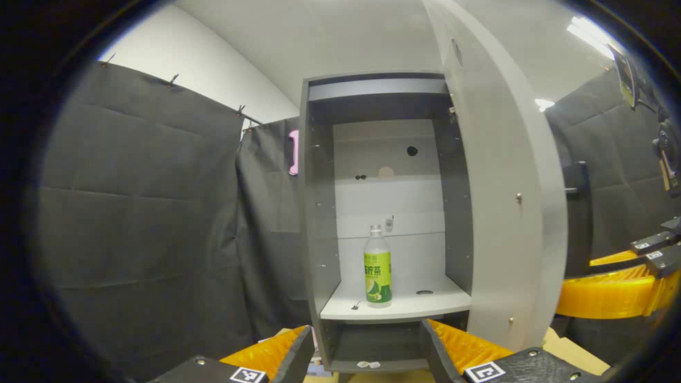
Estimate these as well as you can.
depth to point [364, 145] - 31.0 in
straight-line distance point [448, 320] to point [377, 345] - 9.1 in
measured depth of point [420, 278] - 25.0 in
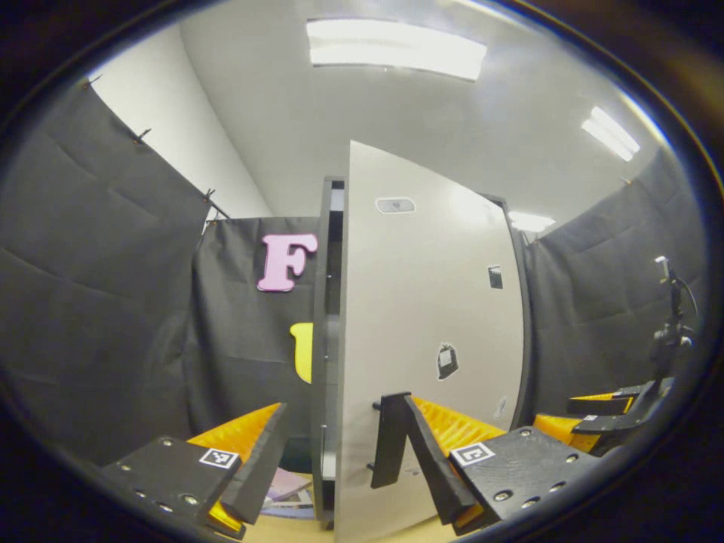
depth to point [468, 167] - 92.1 in
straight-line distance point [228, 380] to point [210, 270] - 24.4 in
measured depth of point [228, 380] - 31.0 in
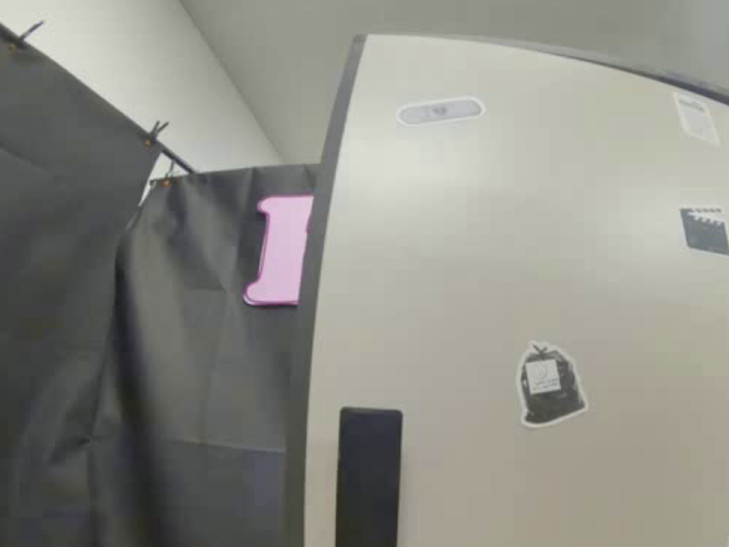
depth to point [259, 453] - 34.1 in
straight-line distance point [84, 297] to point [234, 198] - 19.9 in
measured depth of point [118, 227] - 46.6 in
